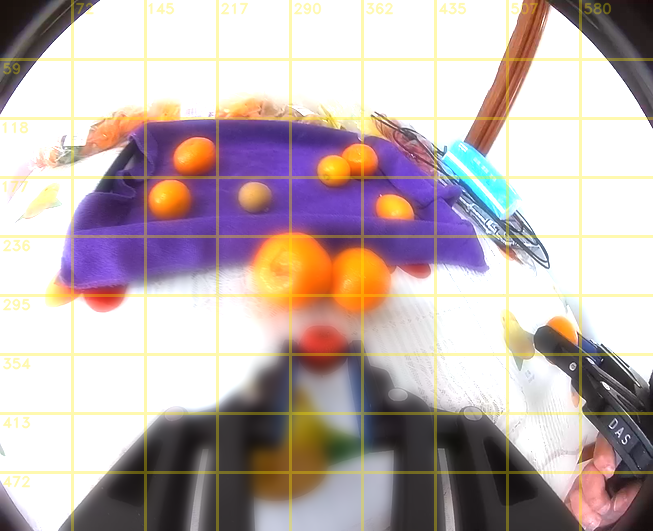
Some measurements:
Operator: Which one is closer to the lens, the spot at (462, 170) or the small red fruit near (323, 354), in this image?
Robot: The small red fruit near (323, 354) is closest.
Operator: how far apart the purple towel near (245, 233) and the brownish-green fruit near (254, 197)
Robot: Just about 5.4cm.
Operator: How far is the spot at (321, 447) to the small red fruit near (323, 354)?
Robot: Estimated: 4.9cm.
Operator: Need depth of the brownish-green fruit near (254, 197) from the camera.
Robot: It's about 17.8cm away.
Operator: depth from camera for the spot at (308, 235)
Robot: 14.3cm, roughly.
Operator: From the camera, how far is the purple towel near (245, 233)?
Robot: Roughly 13.8cm from the viewpoint.
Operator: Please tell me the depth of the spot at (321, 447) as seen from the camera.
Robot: It's 10.4cm away.
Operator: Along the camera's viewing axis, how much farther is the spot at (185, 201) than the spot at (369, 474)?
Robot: It's 5.6cm farther away.
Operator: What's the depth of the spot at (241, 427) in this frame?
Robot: The spot at (241, 427) sits about 6.1cm away.
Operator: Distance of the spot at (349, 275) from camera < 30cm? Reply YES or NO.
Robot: YES
